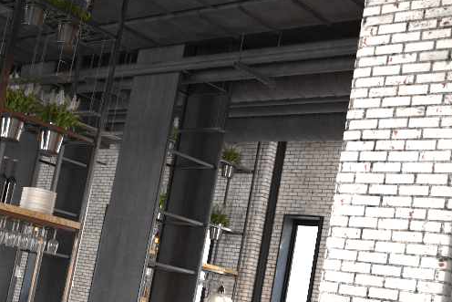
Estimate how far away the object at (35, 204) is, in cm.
807.0
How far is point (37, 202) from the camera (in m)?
8.052
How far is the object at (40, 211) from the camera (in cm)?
806.0
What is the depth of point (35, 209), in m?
8.040
